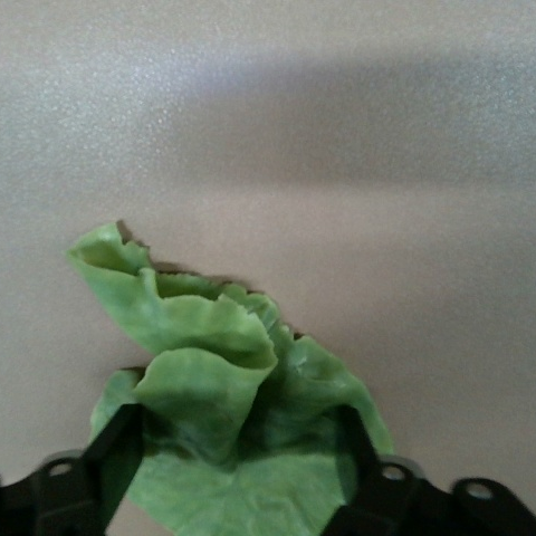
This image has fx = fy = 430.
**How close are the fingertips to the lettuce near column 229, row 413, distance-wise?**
Around 0.040 m

